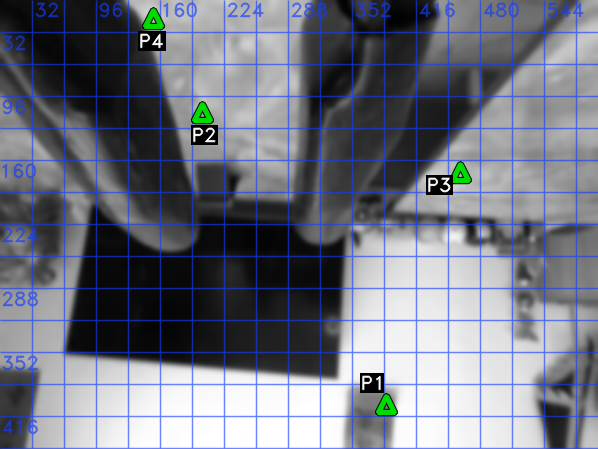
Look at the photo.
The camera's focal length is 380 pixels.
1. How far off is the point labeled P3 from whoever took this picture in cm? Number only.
67.2
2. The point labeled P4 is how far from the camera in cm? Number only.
35.0
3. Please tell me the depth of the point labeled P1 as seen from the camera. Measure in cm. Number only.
150.3
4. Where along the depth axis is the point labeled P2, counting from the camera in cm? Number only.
52.3
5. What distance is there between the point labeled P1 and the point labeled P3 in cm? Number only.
115.3
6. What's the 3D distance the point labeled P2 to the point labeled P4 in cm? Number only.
17.6
